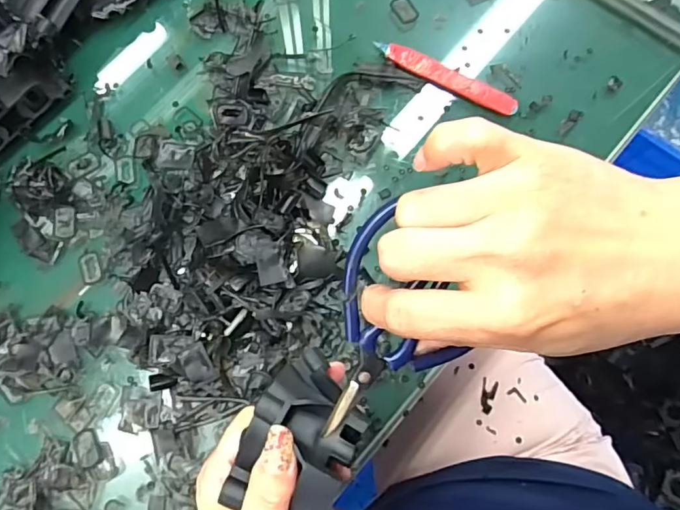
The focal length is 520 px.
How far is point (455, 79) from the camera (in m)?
0.39
